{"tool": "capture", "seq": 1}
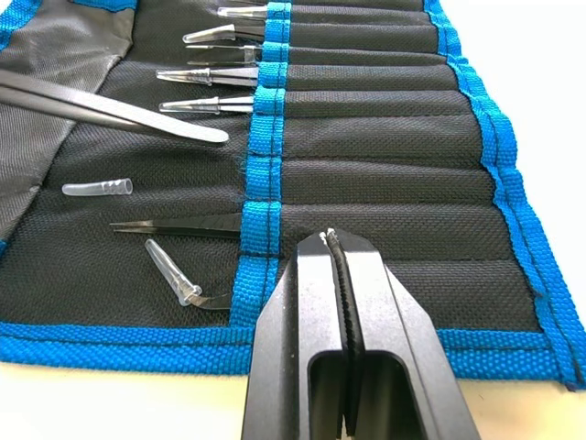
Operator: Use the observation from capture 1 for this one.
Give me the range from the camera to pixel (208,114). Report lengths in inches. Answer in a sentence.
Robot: Its depth is about 5.6 inches.
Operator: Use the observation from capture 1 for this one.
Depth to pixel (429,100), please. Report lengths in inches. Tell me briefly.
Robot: 5.7 inches.
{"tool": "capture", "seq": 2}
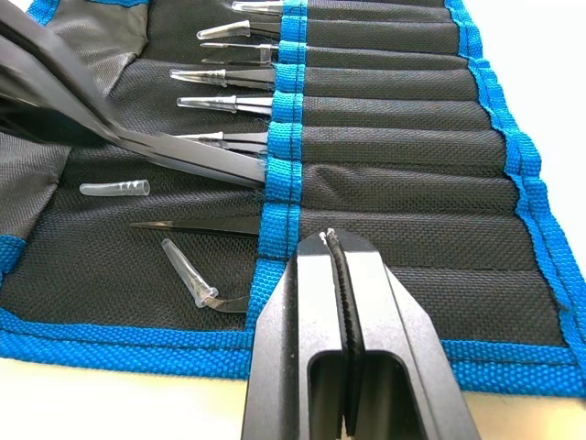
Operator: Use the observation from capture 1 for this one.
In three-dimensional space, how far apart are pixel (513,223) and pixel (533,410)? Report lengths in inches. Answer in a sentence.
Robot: The distance is about 2.1 inches.
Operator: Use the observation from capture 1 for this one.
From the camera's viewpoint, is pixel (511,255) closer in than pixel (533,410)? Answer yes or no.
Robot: no
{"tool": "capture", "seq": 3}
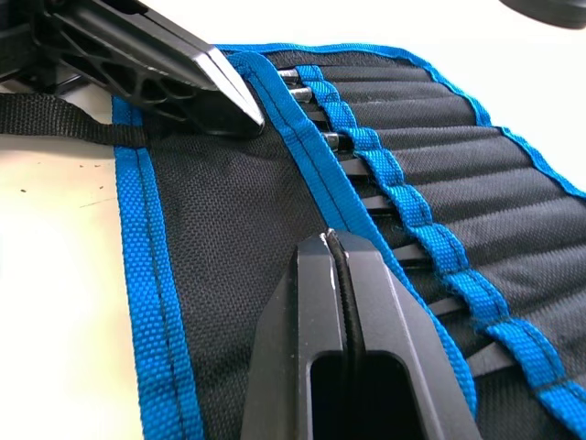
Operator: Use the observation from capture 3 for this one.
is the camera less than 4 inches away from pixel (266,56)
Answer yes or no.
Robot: no
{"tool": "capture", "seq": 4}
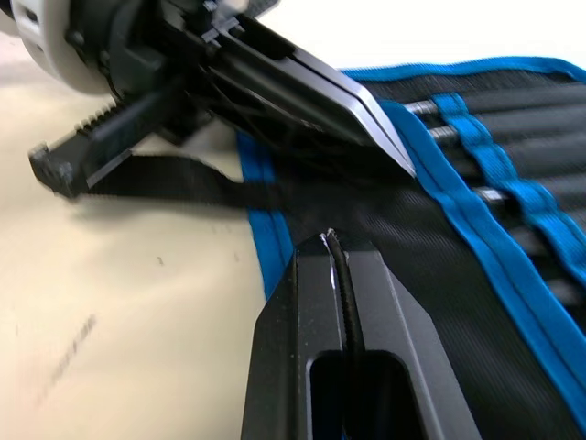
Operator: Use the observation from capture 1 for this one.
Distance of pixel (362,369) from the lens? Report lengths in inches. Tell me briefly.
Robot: Around 2.3 inches.
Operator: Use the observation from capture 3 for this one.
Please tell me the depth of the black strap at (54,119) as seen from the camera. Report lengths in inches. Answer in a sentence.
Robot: That's 4.7 inches.
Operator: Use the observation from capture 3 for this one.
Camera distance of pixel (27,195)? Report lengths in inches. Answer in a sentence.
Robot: That's 4.4 inches.
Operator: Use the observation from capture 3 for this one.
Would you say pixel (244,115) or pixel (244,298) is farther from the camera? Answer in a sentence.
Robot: Pixel (244,115) is further.
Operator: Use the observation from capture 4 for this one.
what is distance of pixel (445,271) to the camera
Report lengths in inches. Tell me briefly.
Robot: 4.1 inches.
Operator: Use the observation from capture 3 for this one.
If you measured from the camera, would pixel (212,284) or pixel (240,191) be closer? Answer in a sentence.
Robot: Pixel (212,284) is closer.
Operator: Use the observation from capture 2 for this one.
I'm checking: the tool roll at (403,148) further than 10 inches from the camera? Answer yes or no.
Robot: no
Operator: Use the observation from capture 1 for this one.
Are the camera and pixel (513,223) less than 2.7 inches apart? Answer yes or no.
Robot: no
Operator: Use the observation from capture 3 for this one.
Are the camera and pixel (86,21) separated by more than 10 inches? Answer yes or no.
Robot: no
